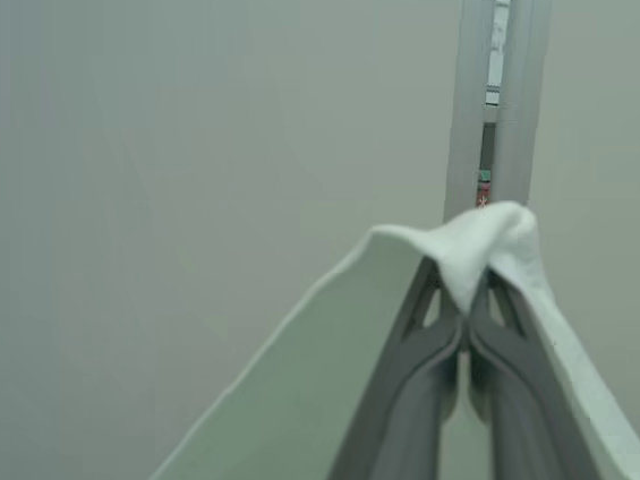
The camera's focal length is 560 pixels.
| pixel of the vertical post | (527, 8) |
